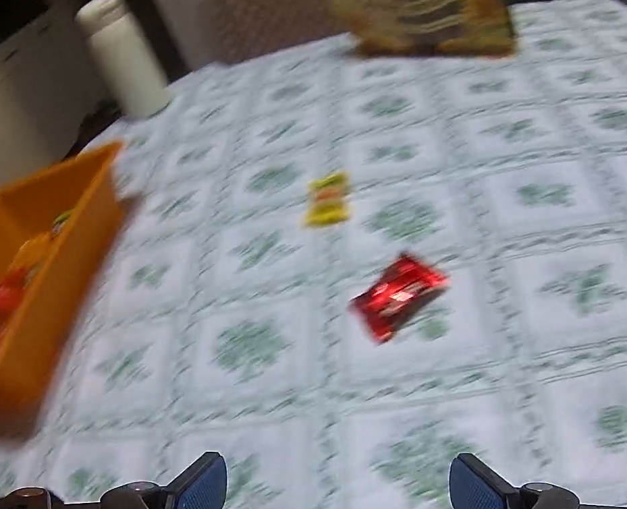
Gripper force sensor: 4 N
How long would a straight line from the spot at (511,116) to the red wrapped candy located at (397,295) be in centimetres?
Answer:
22.1 centimetres
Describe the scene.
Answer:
A red wrapped item and a smaller yellow one lie on a patterned tablecloth. An orange container with colorful things inside is on the left, and a white bottle-like object stands behind it. Two dark gripper fingers show at the bottom.
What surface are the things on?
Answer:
A white and green patterned tablecloth.
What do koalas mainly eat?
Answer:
Koalas mainly eat eucalyptus leaves.
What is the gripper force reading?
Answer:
The gripper force sensor reads 4 N.
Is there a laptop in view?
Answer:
No, there isn't.
